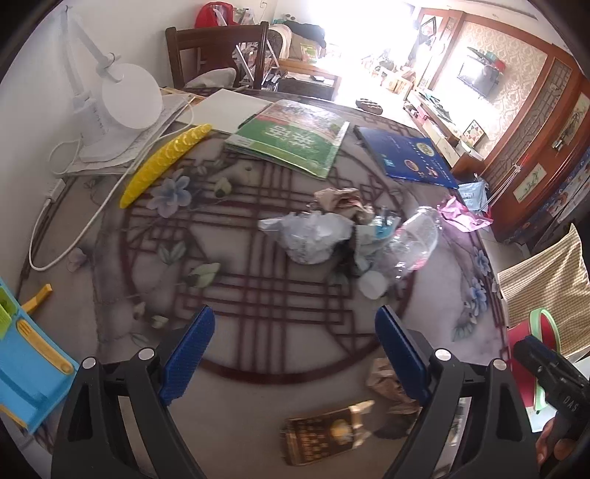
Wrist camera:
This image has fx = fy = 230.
Query: Tell me how far it is between the spot at x=236, y=217 and the spot at x=245, y=234.
A) 5.0 cm
B) 1.7 cm
C) 2.9 cm
Result: C
Query: Find the depth of the spot at x=187, y=103.
A) 39.9 cm
B) 109.8 cm
C) 66.2 cm
D) 182.1 cm
Result: A
Query: From where this photo was taken, how far away is the spot at x=222, y=264?
A) 24.8 cm
B) 17.4 cm
Result: A
Query: What's the distance to the spot at x=236, y=217 from the camera position?
A) 102.0 cm
B) 15.0 cm
C) 53.8 cm
D) 28.4 cm
Result: D
Query: The spot at x=245, y=234 vs the spot at x=348, y=161, which is nearer the lens?
A) the spot at x=245, y=234
B) the spot at x=348, y=161
Result: A
Query: Camera distance of the spot at x=439, y=148?
A) 427.5 cm
B) 219.4 cm
Result: B
Query: Does the gap between the lens and the spot at x=204, y=258 exceed 43 cm?
A) Yes
B) No
Result: B
Query: Between the spot at x=348, y=161 and the spot at x=204, y=258, how far is it?
A) 60.5 cm
B) 30.8 cm
C) 119.0 cm
Result: B
